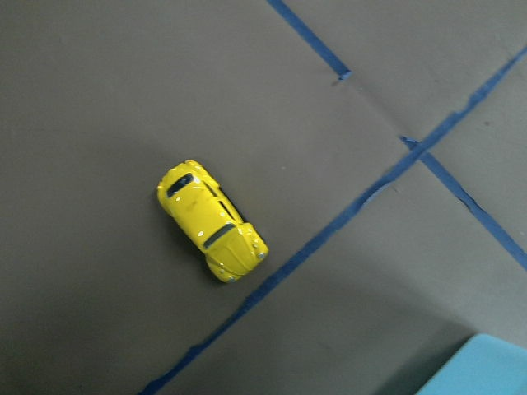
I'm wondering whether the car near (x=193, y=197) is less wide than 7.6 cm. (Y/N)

Y

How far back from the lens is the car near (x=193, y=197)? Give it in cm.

It's about 29.9 cm away.

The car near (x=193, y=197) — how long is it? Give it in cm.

Looks like 10.6 cm.

